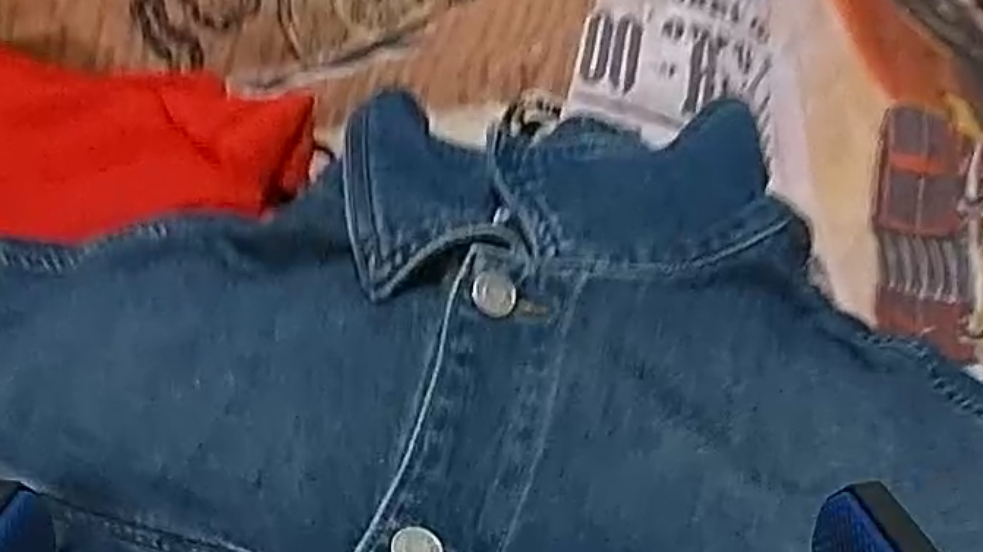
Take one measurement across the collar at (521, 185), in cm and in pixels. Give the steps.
True size ~ 16.6 cm
Opposite edges: (345, 198), (764, 169)
Size in pixels = sqrt((764 - 345)**2 + (198 - 169)**2) = 420 px
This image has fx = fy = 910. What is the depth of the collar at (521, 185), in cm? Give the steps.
Depth = focal length * true size / size in pixels = 910 * 16.6 / 420 = 36.0 cm
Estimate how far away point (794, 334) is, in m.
0.315
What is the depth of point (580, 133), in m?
0.389
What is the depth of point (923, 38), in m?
0.557
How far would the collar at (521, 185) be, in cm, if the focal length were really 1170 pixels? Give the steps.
Depth = focal length * true size / size in pixels = 1170 * 16.6 / 420 = 46.2 cm
